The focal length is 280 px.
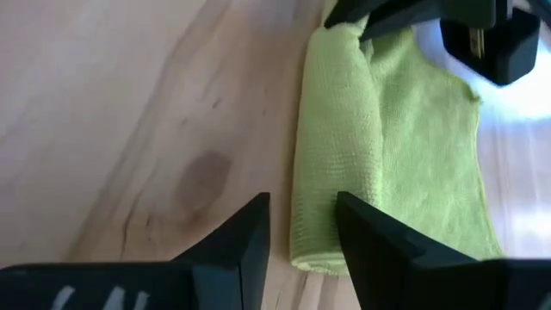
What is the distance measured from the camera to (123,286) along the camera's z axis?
0.118ft

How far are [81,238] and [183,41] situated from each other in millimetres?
85

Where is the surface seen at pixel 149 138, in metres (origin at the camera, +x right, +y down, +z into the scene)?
(-0.048, -0.007, 0.103)

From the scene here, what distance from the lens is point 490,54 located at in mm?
179

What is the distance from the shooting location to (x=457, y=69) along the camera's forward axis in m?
0.236

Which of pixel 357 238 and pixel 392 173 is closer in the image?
pixel 357 238

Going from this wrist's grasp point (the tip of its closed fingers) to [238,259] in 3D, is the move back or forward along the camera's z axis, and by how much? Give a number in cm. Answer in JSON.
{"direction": "back", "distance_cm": 5.0}

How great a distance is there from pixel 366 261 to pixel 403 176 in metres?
0.105

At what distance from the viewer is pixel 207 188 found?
110 mm

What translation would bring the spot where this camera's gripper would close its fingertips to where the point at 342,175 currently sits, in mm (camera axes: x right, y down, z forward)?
(16, -10, 8)

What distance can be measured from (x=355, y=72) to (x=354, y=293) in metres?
0.106

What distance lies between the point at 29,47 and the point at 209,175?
73 millimetres

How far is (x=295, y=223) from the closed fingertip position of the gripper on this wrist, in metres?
0.012

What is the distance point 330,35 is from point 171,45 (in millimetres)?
82

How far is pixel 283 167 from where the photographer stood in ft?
0.427

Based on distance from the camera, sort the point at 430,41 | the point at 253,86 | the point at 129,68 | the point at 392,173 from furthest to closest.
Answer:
the point at 430,41 > the point at 392,173 > the point at 253,86 > the point at 129,68

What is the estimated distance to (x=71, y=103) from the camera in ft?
0.308

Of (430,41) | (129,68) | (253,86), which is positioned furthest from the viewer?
(430,41)

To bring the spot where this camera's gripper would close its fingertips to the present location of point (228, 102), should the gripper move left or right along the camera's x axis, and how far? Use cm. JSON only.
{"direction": "left", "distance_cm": 3.3}

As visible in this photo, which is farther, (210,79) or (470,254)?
(470,254)

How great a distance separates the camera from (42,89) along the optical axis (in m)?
0.091

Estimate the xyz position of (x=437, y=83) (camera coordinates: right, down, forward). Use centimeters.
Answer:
(12.0, -5.4, 20.9)

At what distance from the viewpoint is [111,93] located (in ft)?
0.330

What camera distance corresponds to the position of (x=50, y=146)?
8.8 cm

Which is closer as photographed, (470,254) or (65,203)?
(65,203)

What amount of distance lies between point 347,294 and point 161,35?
0.141 m

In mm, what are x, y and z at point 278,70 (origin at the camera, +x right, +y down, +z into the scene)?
(0, -44, 144)
